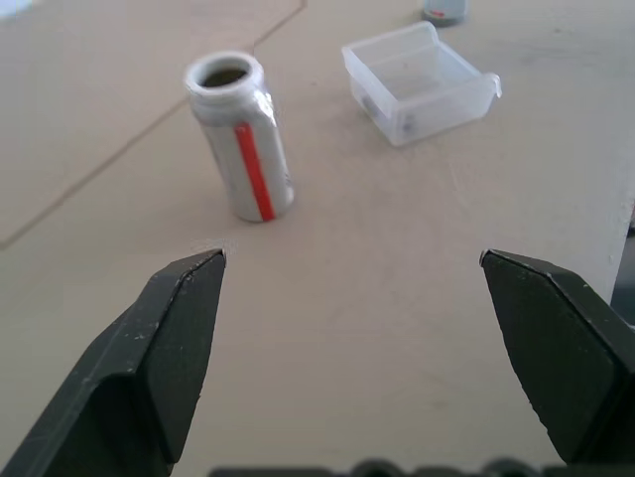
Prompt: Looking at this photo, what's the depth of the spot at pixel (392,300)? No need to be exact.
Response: Somewhere near 24 cm.

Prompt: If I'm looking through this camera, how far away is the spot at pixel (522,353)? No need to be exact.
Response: Estimated at 8 cm.

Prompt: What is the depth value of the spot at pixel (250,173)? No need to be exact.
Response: I'd say 26 cm.

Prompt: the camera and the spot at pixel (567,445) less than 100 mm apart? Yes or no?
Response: yes

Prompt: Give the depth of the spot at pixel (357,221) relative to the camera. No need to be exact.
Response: 29 cm.

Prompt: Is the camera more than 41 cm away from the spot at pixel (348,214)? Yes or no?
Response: no

